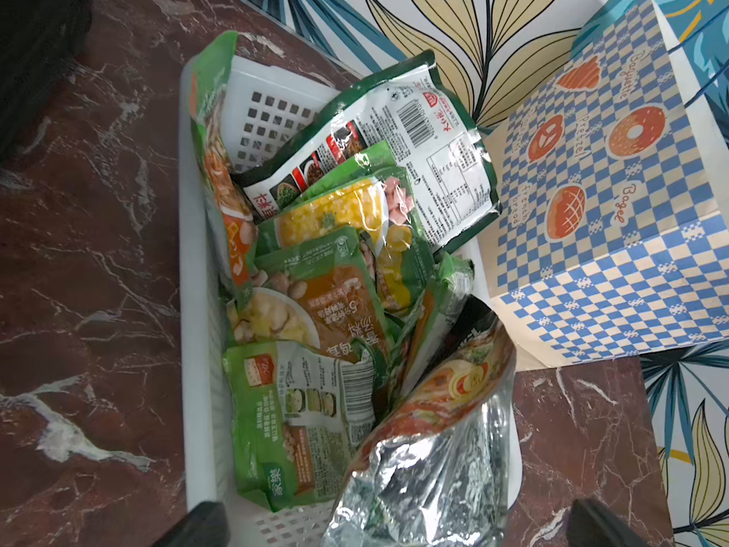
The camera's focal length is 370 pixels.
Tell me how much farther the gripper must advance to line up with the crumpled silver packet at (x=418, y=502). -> 4.2 centimetres
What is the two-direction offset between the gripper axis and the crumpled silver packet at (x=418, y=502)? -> 0.9 centimetres right, 5.2 centimetres down
